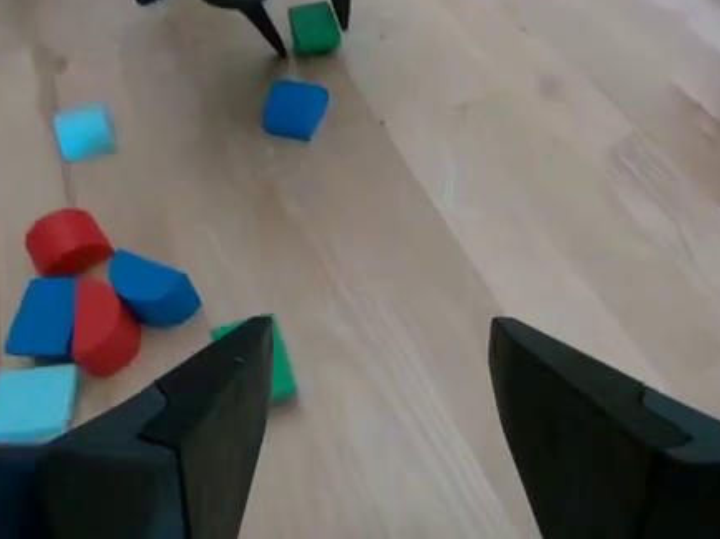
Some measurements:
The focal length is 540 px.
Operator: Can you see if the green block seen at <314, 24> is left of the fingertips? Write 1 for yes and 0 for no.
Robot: 1
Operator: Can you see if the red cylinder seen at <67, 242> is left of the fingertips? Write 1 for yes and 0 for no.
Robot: 1
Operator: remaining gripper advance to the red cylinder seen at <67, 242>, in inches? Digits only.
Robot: 6.3
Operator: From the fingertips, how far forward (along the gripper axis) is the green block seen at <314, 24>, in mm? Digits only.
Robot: 293
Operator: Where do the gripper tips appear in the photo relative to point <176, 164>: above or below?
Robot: below
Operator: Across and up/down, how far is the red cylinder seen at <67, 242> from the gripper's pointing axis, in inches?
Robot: 5.6 left; 1.6 down
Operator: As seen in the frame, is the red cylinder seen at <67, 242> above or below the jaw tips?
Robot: above
